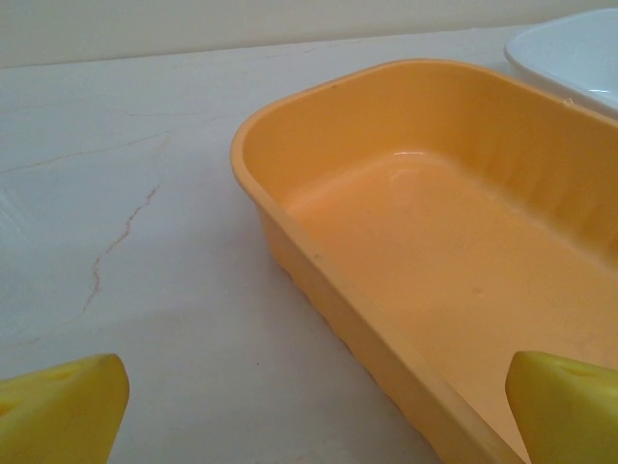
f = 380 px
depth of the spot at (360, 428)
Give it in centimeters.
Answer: Around 14.7 centimeters.
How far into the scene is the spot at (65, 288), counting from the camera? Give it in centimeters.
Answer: 19.6 centimeters, roughly.
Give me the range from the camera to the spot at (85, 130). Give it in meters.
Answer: 0.300 meters or so.
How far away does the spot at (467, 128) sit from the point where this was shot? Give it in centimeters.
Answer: 23.3 centimeters or so.
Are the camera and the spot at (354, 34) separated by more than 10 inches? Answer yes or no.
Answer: yes
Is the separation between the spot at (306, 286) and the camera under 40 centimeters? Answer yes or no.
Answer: yes
